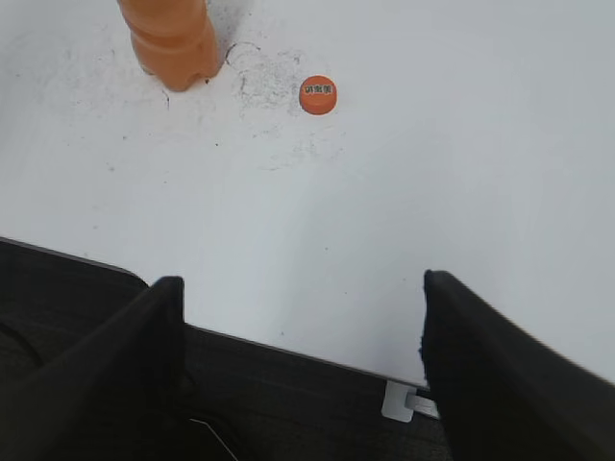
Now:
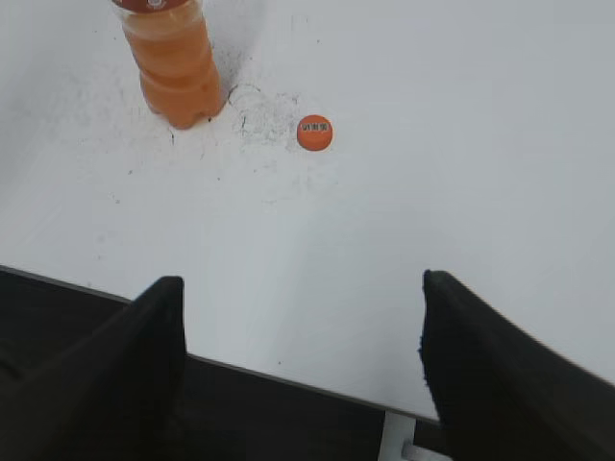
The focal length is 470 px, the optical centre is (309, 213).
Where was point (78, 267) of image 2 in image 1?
[75, 238]
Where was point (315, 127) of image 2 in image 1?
[318, 89]
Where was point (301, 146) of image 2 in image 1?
[303, 109]
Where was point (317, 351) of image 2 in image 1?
[320, 323]
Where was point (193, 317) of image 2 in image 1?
[194, 289]
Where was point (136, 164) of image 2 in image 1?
[131, 129]
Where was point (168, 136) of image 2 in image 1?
[163, 99]
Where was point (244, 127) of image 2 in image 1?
[243, 89]
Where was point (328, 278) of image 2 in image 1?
[331, 249]
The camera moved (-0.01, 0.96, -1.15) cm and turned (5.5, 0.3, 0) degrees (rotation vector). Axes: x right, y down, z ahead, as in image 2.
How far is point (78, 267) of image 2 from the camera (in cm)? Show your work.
In image 1: (75, 238)
Lens distortion: small
With the camera's turn undone = (75, 238) rotated by (-5.5, -0.3, 0) degrees = (70, 284)
Shift in y = 284 - 267 = 17 px
Pixels from centre = 284 - 213 = 71 px
Depth = (focal length * move down - pixels from centre * move ahead) / shift = (470 * 0.96 - 71 * (-1.15)) / 17 = (451.2 - (-81.65)) / 17 = 532.85 / 17 = 31.3 cm
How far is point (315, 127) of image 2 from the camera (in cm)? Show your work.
In image 1: (318, 89)
Lens distortion: small
With the camera's turn undone = (318, 89) rotated by (-5.5, -0.3, 0) degrees = (315, 136)
Shift in y = 136 - 127 = 9 px, too small to triangulate
Depth by eye ~ 37.3 cm
